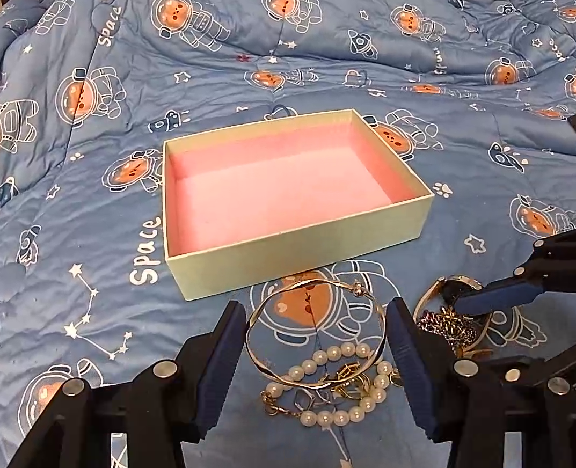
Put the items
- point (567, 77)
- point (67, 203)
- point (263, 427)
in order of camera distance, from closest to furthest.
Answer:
point (263, 427) < point (67, 203) < point (567, 77)

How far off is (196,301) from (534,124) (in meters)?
0.470

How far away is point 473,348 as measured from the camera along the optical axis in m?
0.178

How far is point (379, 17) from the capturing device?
50.1 cm

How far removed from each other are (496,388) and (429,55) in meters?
0.605

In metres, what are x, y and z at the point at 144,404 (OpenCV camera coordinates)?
(-0.035, 0.041, 0.066)

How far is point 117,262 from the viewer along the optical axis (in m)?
0.249

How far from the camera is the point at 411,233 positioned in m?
0.253

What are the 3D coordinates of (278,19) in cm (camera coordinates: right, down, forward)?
(-2.3, -35.1, 45.9)

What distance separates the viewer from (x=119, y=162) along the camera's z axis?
1.146 feet

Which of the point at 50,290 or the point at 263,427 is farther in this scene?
the point at 50,290

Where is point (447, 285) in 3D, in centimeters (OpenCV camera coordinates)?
(11.1, 3.7, 21.0)

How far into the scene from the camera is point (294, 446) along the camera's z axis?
0.508ft

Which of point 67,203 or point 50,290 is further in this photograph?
point 67,203

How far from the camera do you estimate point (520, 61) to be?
436 mm

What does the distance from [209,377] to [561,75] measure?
67.9 cm

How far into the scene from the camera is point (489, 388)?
0.063 meters

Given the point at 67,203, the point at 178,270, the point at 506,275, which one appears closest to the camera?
the point at 178,270

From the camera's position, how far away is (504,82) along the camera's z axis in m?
0.467

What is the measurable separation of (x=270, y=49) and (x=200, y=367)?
20.94 inches

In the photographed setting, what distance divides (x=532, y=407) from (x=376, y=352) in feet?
0.464

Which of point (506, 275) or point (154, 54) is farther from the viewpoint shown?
point (154, 54)

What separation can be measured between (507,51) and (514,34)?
7.0 centimetres
